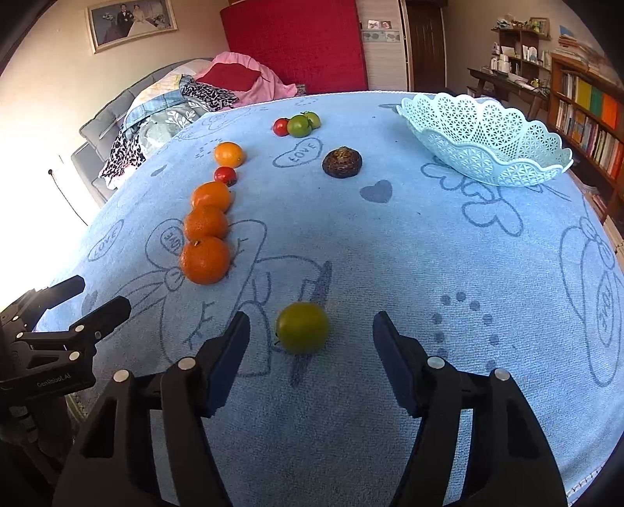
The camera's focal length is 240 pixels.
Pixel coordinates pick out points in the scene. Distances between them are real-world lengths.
How far is point (223, 86) to point (402, 338)? No need to be exact.
about 1872 millimeters
I'm wondering how far point (330, 451) is from point (393, 208). No need to be exact.
about 185 millimeters
Estimate how far from the lens point (449, 270) is. No need to be exact.
about 146 millimeters
Please tell me the depth of point (393, 208) as seen from the camera. No need to be exact.
about 194 millimeters
Which sits further from the lens, point (330, 451) or point (290, 68)?
point (290, 68)
How much distance separates the camera from point (345, 348)? No need to be exact.
about 131 millimeters
How much distance separates the camera from point (223, 86)? No need to be exact.
about 1324 millimeters
